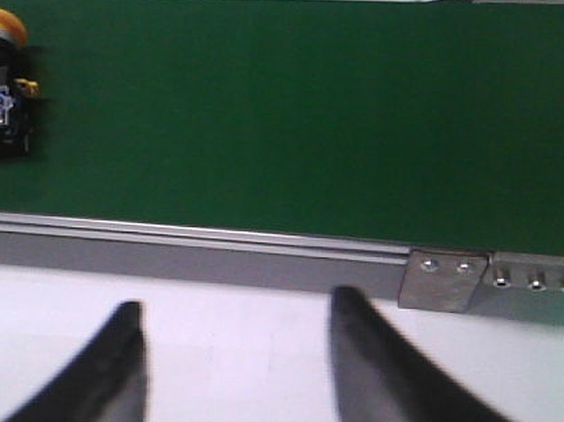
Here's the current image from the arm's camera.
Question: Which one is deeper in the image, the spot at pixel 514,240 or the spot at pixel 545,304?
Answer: the spot at pixel 545,304

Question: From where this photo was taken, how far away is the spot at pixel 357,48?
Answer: 35.8 cm

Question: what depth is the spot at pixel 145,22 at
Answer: 37.1 cm

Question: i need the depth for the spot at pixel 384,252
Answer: 31.3 cm

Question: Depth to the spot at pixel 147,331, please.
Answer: 36.3 cm

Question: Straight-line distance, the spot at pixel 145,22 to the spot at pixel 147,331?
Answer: 17.2 cm

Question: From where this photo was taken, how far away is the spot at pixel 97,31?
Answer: 36.9 cm

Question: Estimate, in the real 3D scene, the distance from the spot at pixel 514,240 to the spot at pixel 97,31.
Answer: 24.3 cm

